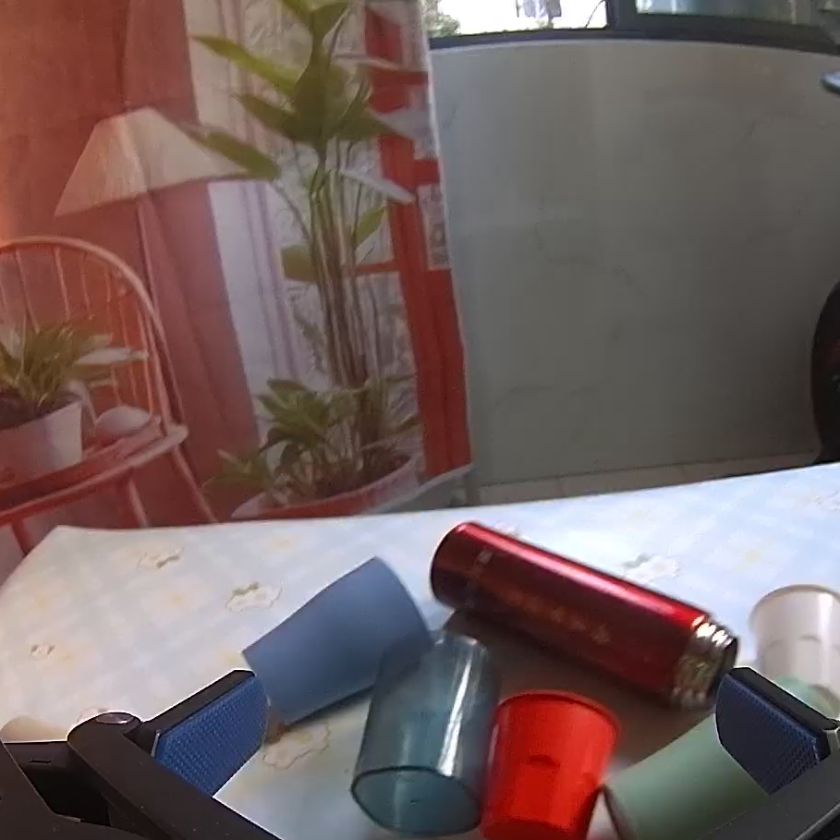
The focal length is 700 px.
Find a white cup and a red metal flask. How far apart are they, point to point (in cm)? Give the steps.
White cup: at (802, 630), depth: about 35.3 cm
Red metal flask: at (580, 612), depth: about 39.6 cm
Offset in the image plane: about 12.1 cm
Depth offset = 39.6 - 35.3 = 4.3 cm
Distance = sqrt(offset in the image plane^2 + depth offset^2) = sqrt(12.1^2 + 4.3^2) = 12.8 cm
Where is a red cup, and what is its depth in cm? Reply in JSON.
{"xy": [548, 760], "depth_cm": 30.5}
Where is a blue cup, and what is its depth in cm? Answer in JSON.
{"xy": [335, 639], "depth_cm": 39.4}
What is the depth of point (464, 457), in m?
1.284
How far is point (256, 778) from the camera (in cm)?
36.8
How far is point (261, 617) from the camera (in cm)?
49.9
